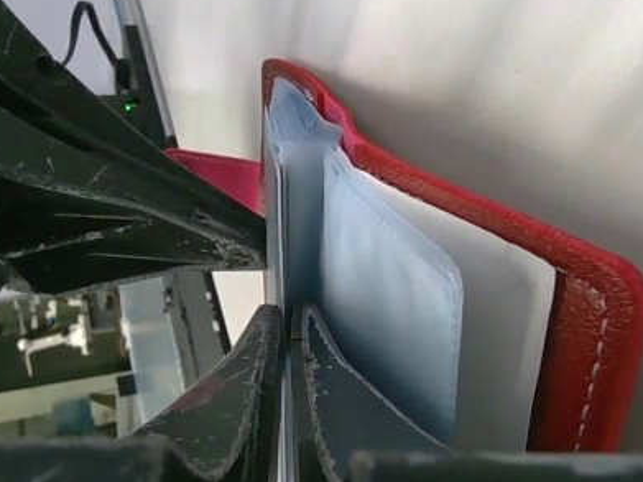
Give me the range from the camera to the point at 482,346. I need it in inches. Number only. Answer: 4.1
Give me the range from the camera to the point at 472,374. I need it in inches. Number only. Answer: 4.3
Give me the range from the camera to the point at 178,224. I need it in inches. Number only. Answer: 7.3
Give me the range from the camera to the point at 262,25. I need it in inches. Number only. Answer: 8.6
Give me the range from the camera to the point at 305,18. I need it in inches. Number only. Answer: 7.2
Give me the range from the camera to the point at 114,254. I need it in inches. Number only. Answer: 8.1
